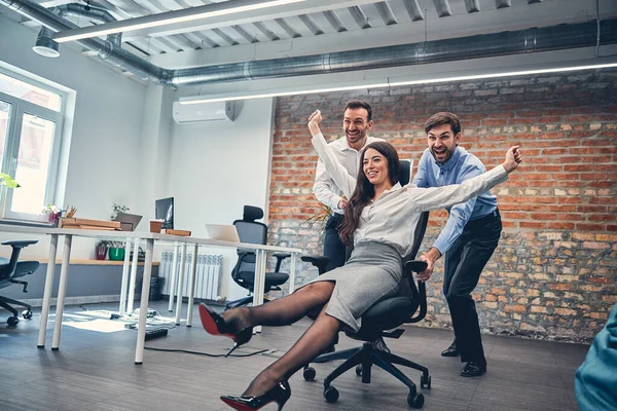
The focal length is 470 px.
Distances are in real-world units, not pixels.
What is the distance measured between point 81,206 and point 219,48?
2.74 m

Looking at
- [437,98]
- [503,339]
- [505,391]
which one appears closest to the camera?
[505,391]

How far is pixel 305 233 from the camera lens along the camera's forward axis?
19.3 ft

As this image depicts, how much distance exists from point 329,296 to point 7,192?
4844mm

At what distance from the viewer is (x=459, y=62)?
532 cm

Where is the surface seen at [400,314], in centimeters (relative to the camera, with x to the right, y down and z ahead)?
(39, 46, 197)

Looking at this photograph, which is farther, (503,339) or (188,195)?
(188,195)

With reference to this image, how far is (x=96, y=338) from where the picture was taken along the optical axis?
321 centimetres

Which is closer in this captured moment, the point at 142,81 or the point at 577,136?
the point at 577,136

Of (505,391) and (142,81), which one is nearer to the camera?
(505,391)

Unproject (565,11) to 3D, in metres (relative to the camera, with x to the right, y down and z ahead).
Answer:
(2.60, -1.96, 4.76)

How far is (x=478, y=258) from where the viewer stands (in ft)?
9.14

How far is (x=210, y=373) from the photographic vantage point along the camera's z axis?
95.3 inches

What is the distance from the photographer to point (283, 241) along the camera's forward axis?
19.7ft

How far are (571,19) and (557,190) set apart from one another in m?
1.75

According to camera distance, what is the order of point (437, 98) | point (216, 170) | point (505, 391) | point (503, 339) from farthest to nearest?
point (216, 170), point (437, 98), point (503, 339), point (505, 391)

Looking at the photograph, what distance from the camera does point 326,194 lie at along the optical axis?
270 centimetres

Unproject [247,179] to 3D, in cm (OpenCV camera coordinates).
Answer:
(-82, -35, 628)

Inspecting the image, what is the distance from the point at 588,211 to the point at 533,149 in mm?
830

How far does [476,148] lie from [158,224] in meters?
3.75

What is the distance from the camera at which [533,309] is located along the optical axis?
4.80 metres

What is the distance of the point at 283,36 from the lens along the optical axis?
5.97 metres

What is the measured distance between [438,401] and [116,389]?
1429 millimetres
